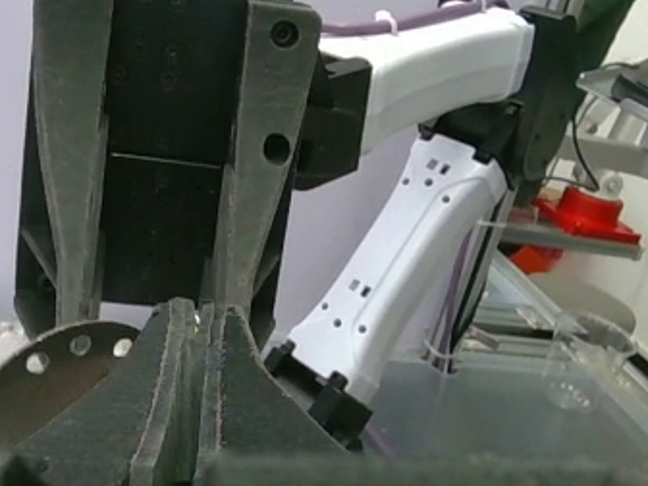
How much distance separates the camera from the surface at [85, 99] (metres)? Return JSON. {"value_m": 0.198}
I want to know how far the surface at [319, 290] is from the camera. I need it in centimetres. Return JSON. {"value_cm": 89.5}
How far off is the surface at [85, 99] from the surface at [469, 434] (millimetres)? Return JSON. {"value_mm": 672}
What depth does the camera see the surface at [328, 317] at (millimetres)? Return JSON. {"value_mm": 545}
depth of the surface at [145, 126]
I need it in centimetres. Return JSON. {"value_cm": 21.5}
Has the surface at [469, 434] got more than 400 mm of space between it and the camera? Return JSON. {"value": true}
